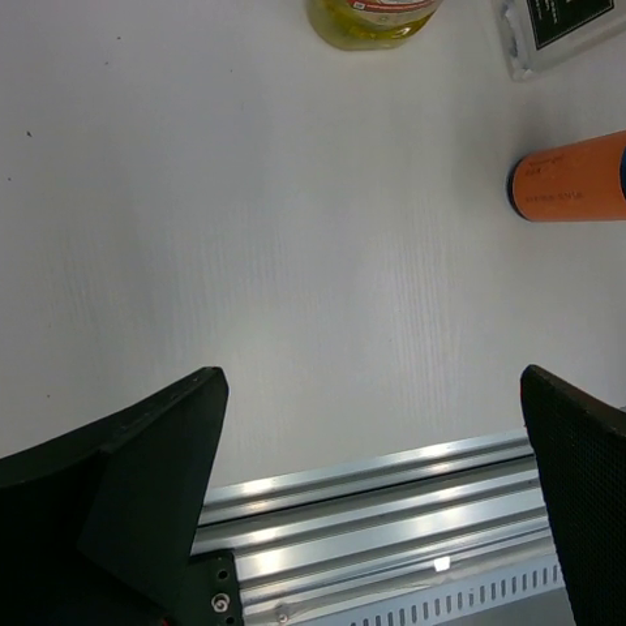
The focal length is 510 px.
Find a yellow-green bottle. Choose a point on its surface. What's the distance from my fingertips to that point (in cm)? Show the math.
Where the fingertips would meet: at (368, 379), depth: about 14.9 cm
Yellow-green bottle: at (351, 25), depth: about 32.1 cm
Ahead = object depth - fingertip depth = 32.1 - 14.9 = 17.2 cm
Right of the fingertips: about -1.0 cm
Down from the fingertips: about -20.3 cm
Straight-line distance = sqrt(ahead^2 + right^2 + down^2) = sqrt(17.2^2 + (-1.0)^2 + (-20.3)^2) = 26.6 cm
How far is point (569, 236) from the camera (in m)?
0.431
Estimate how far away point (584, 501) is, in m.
0.104
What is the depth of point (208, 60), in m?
0.335
